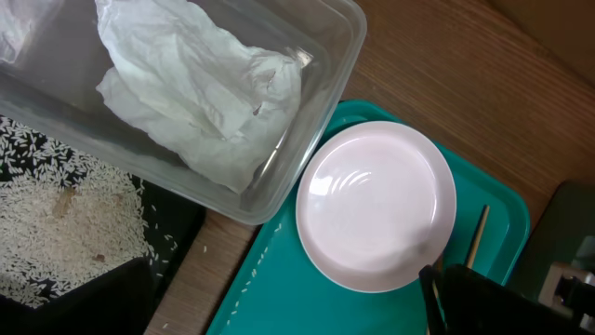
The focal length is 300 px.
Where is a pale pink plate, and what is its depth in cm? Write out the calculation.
Location: (376, 207)
Edge pixels: (376, 122), (376, 291)
Apparent span = 291 - 122 = 169 px
Actual span ~ 19.2 cm
Distance = focal length * actual span / apparent span = 300 * 19.2 / 169 = 34.1 cm
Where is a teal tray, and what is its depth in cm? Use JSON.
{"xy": [284, 301], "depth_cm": 33.4}
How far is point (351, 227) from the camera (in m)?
0.34
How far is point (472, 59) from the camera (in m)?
0.37
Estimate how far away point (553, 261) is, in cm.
36.0
